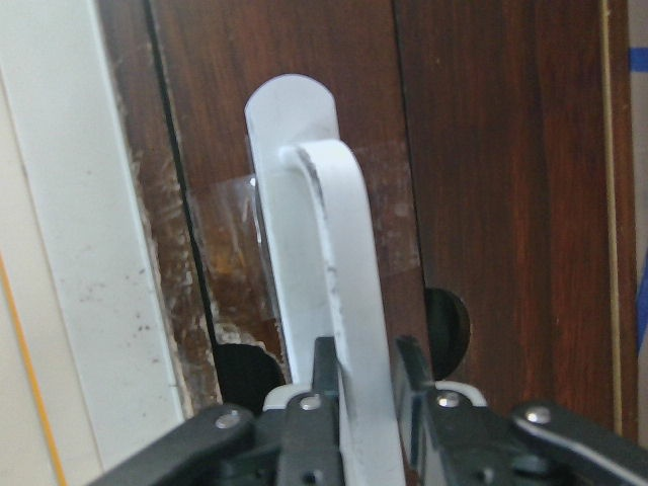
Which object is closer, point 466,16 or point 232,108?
point 232,108

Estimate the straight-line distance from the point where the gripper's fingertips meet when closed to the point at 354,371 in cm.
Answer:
2.6

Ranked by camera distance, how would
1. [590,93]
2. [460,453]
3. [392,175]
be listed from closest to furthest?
1. [460,453]
2. [392,175]
3. [590,93]

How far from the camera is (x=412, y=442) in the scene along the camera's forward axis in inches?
4.86

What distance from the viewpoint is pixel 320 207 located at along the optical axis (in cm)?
12.8

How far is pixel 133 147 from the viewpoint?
0.14 metres

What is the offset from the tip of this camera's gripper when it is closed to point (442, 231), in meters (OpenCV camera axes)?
(0.031, -0.042, 0.023)

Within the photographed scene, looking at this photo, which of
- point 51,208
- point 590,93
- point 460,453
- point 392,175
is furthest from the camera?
point 590,93

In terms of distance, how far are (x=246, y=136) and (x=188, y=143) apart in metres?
0.02

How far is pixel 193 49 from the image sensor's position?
0.464 feet

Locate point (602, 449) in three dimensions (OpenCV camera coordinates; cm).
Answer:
(5.3, 4.0, 9.2)

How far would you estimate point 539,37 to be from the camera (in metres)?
0.19

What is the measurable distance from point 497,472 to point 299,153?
0.09 meters

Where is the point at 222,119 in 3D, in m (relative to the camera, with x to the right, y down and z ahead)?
(-0.034, -0.037, 0.146)

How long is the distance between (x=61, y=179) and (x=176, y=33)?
0.178 feet

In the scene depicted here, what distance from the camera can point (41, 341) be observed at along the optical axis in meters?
0.14

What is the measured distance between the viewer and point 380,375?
0.451 feet

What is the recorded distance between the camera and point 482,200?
18.7 cm

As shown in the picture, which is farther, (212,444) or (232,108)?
(232,108)

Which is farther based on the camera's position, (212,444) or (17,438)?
(17,438)

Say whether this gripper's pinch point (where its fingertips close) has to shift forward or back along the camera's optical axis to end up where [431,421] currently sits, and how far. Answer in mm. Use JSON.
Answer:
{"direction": "back", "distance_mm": 56}

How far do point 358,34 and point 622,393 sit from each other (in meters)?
0.20

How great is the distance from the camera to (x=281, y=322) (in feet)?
0.52

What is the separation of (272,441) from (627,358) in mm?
195

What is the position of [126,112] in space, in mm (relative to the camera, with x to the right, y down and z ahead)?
(-60, -37, 138)

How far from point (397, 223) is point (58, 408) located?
126 millimetres

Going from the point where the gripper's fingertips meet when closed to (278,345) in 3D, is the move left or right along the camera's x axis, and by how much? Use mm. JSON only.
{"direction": "left", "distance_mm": 29}
